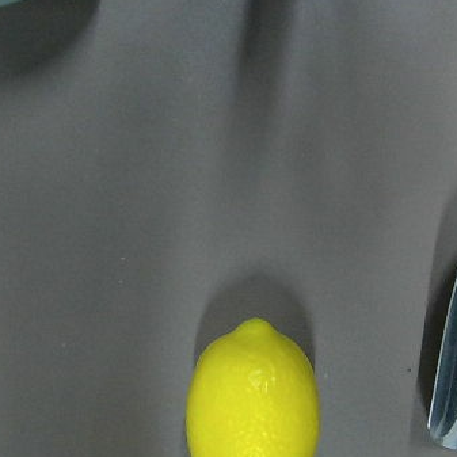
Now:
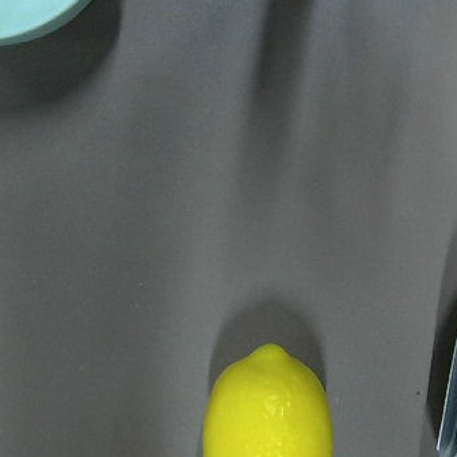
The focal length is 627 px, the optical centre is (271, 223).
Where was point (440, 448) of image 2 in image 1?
[430, 426]
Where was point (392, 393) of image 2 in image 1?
[383, 370]
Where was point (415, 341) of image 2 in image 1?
[406, 316]
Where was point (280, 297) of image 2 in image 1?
[267, 272]
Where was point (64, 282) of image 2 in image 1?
[45, 257]
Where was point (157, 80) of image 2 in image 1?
[140, 48]
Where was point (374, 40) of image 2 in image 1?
[364, 6]
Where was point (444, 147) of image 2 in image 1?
[436, 117]
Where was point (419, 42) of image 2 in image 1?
[411, 9]
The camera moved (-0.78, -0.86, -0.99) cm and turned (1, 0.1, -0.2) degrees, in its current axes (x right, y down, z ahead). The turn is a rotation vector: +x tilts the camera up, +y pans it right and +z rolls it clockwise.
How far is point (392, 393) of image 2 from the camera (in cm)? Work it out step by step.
Match in image 1: (383, 370)
Lens distortion: small
With the camera's turn undone = (383, 370) rotated by (-1, -0.1, 0.2) degrees = (382, 382)
Shift in y = 382 - 393 = -11 px
Pixels from centre = 382 - 223 = 159 px
Depth = (focal length × move down - pixels from centre × move ahead) / shift = (627 × (-0.86) - 159 × (-0.99)) / (-11) = (-539.22 - (-157.41)) / (-11) = -381.81 / (-11) = 34.7 cm
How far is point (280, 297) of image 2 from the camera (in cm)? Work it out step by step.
Match in image 1: (267, 272)
Lens distortion: small
With the camera's turn undone = (267, 272) rotated by (-1, -0.1, 0.2) degrees = (266, 283)
Shift in x = 266 - 280 = -14 px
Pixels from centre = 266 - 271 = -5 px
Depth = (focal length × move right - pixels from centre × move ahead) / shift = (627 × (-0.78) - (-5) × (-0.99)) / (-14) = (-489.06 - 4.95) / (-14) = -494.01 / (-14) = 35.3 cm
